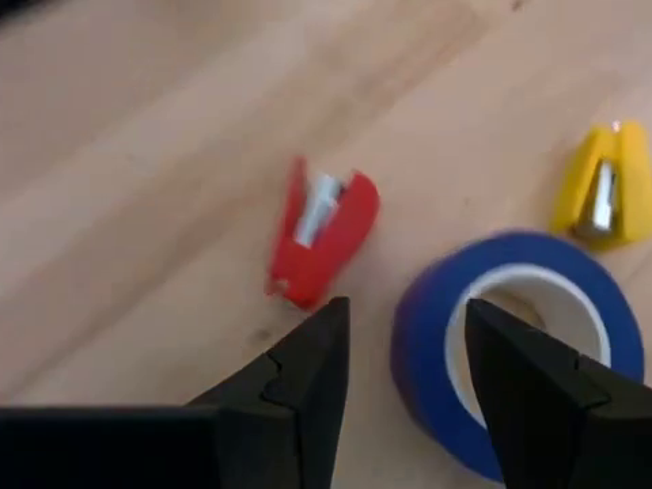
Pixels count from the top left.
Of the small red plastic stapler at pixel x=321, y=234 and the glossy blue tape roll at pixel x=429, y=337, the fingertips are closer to the glossy blue tape roll.
